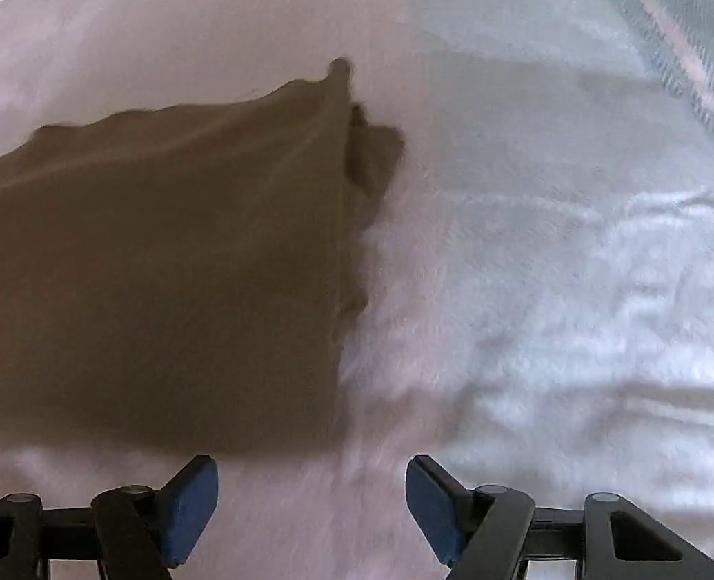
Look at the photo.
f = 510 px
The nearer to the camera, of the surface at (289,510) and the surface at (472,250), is the surface at (289,510).
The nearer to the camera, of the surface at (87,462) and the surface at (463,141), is the surface at (87,462).
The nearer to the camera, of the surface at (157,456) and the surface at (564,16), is the surface at (157,456).
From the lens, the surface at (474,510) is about 95 mm away.
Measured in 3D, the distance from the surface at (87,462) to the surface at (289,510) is 101 mm.
